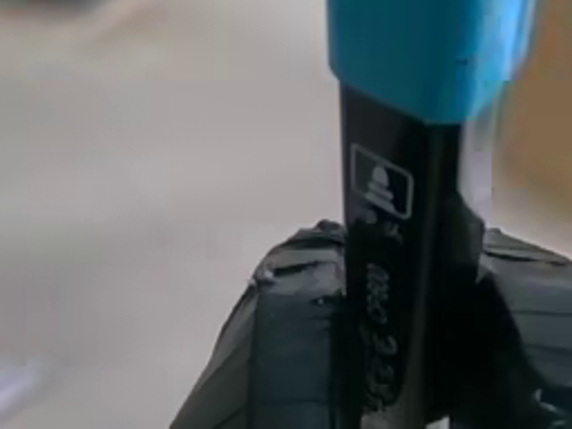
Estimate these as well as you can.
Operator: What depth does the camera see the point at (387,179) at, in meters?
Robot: The depth is 0.067 m.
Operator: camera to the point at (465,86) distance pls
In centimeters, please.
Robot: The camera is 6.1 cm from the point at (465,86).
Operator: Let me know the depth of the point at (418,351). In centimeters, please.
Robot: 7.7 cm.
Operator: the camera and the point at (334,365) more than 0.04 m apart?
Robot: Yes.
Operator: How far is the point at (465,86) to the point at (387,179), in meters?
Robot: Roughly 0.010 m.
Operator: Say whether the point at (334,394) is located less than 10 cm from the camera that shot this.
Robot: Yes.
